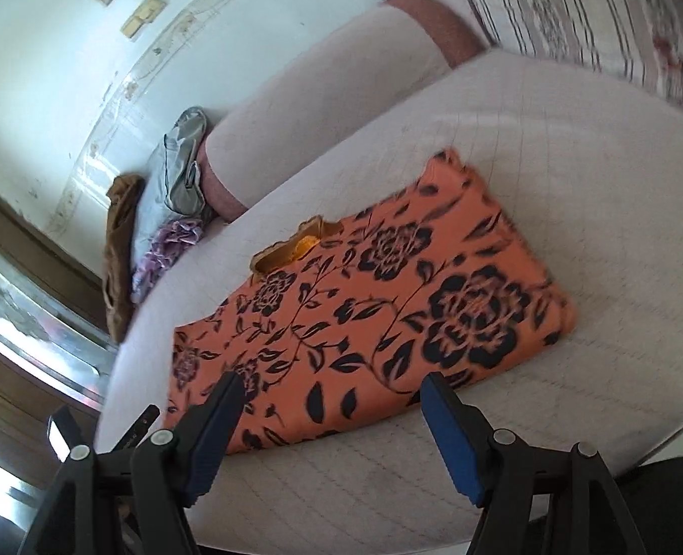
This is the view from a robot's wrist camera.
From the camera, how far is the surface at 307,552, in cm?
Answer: about 17.4 centimeters
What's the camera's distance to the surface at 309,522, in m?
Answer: about 0.193 meters
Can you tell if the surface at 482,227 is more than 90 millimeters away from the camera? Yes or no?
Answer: yes
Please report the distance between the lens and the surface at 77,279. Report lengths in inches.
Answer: about 41.5 inches
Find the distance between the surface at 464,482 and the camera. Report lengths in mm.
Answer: about 66 millimeters
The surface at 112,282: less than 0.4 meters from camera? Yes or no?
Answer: no
